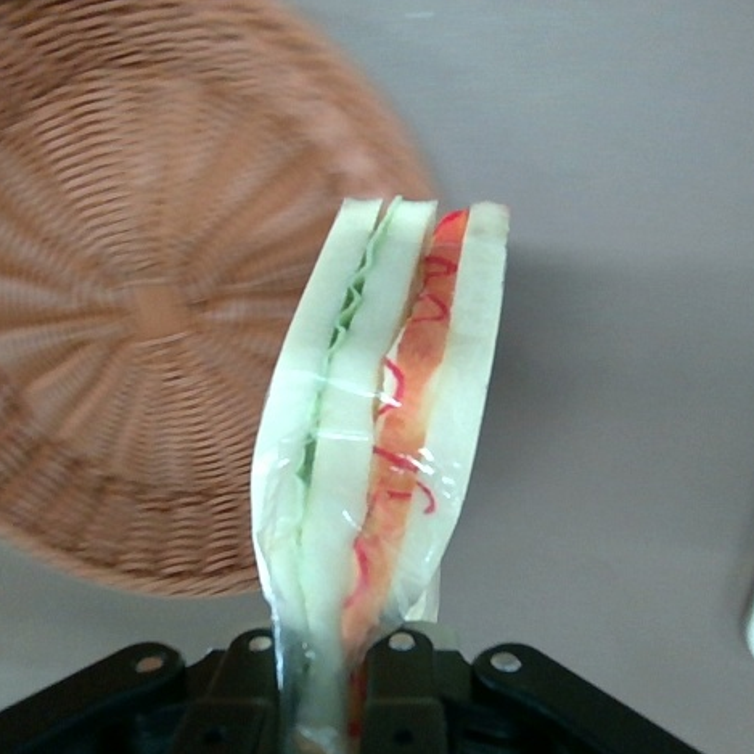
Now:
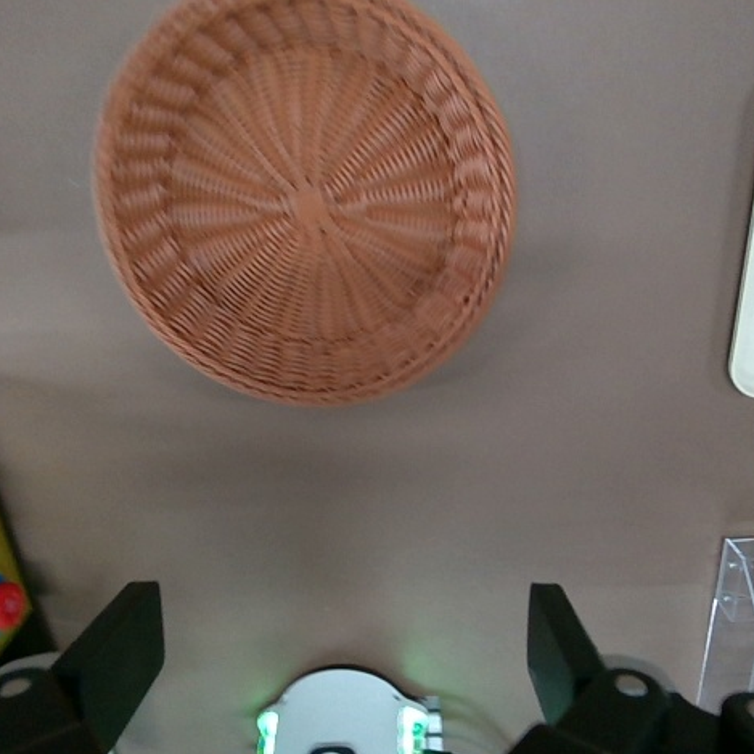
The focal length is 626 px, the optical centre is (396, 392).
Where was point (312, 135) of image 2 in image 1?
[173, 206]
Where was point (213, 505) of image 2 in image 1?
[6, 663]
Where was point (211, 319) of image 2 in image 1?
[3, 436]
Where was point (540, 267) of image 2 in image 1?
[494, 444]
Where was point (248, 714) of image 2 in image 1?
out of view
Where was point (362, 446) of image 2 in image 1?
[215, 628]
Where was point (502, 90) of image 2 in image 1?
[470, 187]
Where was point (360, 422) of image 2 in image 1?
[216, 598]
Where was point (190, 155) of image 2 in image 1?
out of view
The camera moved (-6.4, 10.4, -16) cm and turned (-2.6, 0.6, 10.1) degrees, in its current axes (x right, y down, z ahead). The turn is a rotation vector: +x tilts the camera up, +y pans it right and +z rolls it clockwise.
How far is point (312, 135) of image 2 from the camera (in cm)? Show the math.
Match in image 1: (173, 206)
Lens distortion: small
Without the rotation = (173, 206) rotated by (2.6, -0.6, -10.1) degrees = (130, 218)
Disparity in x = 130 - 312 = -182 px
Pixels from centre = 130 - 396 = -266 px
Depth = (focal length · move right - pixels from centre · move ahead) / disparity = (626 · (-6.4) - (-266) · (-16)) / (-182) = (-4006.4 - 4256) / (-182) = -8262.4 / (-182) = 45.4 cm
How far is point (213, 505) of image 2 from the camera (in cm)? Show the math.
Match in image 1: (6, 663)
Lens distortion: small
Without the rotation = (6, 663) rotated by (2.6, -0.6, -10.1) degrees = (56, 695)
Disparity in y = 695 - 505 = 190 px
Pixels from centre = 695 - 392 = 303 px
Depth = (focal length · move down - pixels from centre · move ahead) / disparity = (626 · 10.4 - 303 · (-16)) / 190 = (6510.4 - (-4848)) / 190 = 11358.4 / 190 = 59.8 cm
